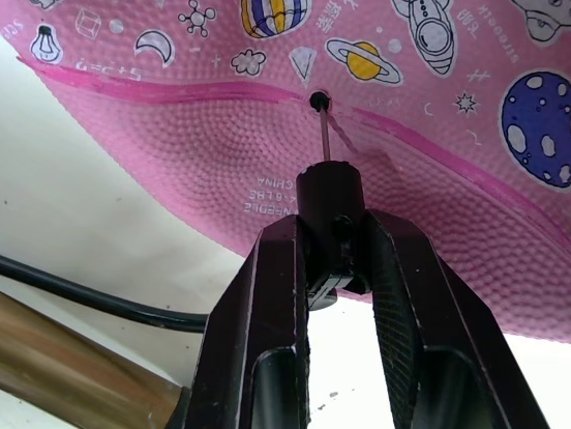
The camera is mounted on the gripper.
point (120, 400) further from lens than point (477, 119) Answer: yes
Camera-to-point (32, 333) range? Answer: The distance between the camera and point (32, 333) comes out to 163mm.
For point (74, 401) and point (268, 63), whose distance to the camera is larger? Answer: Out of point (74, 401) and point (268, 63), the one further from the camera is point (74, 401).
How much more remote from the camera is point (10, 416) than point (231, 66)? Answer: How much farther point (10, 416) is than point (231, 66) from the camera: 79mm.
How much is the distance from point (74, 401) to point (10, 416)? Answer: A straight line from point (74, 401) to point (10, 416) would be 60mm long.
